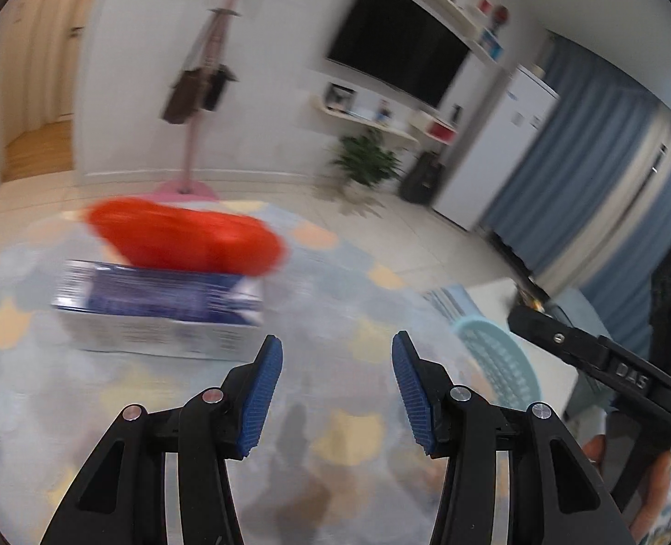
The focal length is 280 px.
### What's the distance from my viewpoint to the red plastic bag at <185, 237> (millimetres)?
143

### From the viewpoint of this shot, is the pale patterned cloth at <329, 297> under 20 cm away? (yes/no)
No.

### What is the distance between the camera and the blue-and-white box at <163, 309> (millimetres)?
145

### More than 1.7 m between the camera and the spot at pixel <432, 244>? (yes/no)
Yes.

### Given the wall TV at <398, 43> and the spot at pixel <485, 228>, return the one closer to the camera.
wall TV at <398, 43>

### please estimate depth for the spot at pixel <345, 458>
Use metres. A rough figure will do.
0.18

